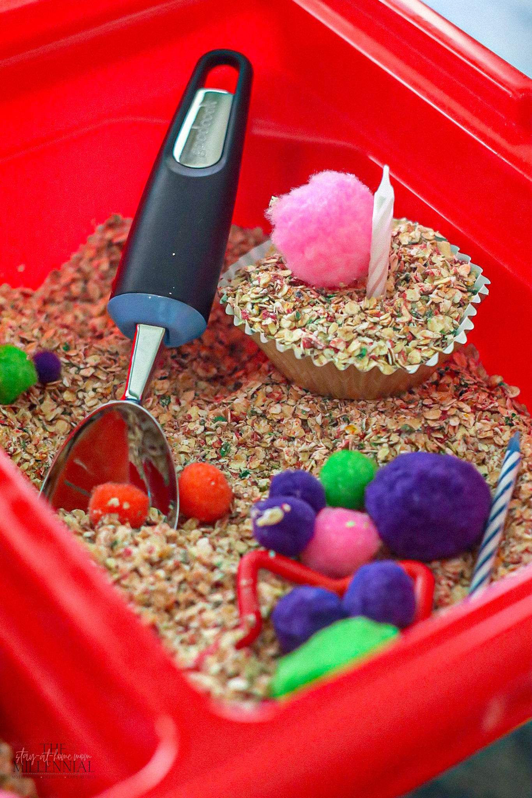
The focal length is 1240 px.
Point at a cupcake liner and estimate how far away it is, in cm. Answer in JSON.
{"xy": [350, 373], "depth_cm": 33.7}
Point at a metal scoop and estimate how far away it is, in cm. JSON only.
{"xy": [162, 290], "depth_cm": 35.5}
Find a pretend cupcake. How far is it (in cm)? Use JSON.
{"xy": [337, 287], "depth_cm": 35.4}
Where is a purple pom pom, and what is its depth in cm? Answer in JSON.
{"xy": [427, 506], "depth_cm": 29.7}
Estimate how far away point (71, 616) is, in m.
0.263
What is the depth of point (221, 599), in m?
0.295
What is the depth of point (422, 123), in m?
0.384
